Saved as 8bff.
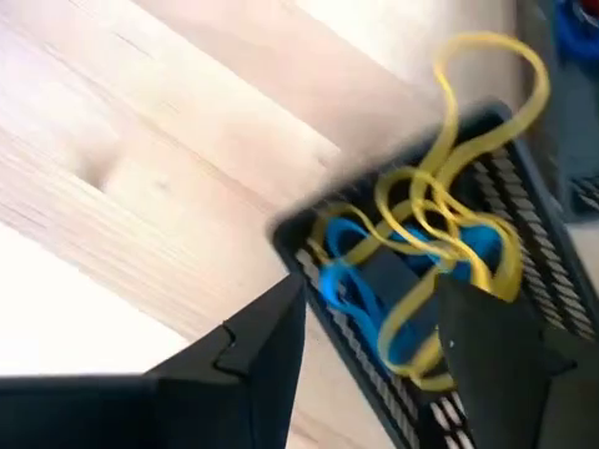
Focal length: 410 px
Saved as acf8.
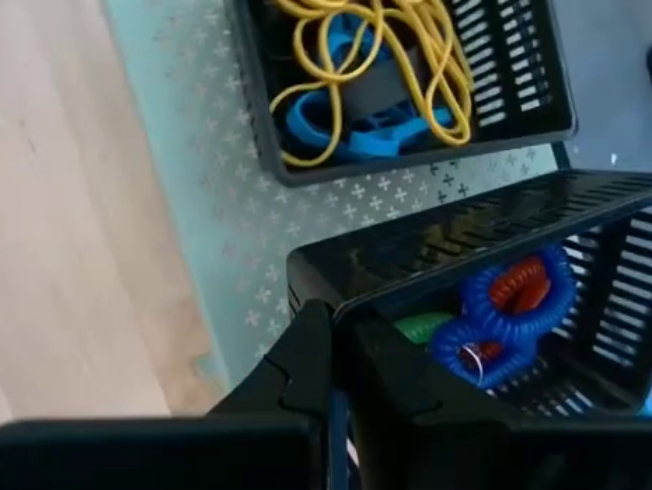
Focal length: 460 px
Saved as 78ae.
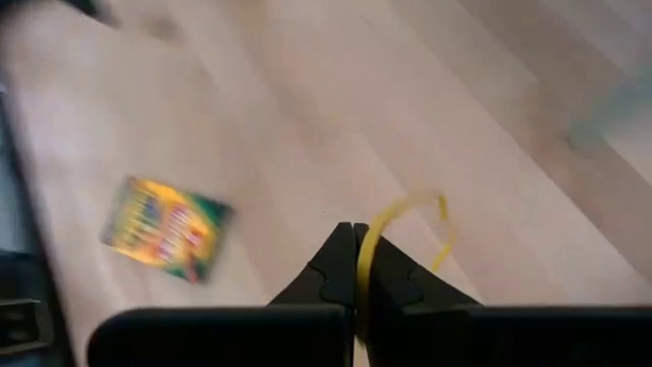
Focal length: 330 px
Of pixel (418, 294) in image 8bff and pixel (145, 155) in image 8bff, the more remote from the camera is pixel (145, 155) in image 8bff.
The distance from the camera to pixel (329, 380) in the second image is 6.9 centimetres.
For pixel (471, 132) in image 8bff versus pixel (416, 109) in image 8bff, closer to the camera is pixel (471, 132) in image 8bff.
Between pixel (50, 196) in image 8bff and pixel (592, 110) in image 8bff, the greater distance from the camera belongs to pixel (50, 196) in image 8bff.
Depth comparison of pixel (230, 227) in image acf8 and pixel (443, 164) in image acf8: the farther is pixel (443, 164) in image acf8.
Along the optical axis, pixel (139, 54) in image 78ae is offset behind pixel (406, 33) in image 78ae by 7.6 centimetres.
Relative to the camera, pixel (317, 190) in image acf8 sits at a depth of 22.2 centimetres.
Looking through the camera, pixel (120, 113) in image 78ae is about 36.5 centimetres away.
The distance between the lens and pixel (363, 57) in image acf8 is 21.2 centimetres.
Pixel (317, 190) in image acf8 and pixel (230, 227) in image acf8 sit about 4.7 centimetres from each other.
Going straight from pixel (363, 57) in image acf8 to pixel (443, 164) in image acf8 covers 7.9 centimetres.
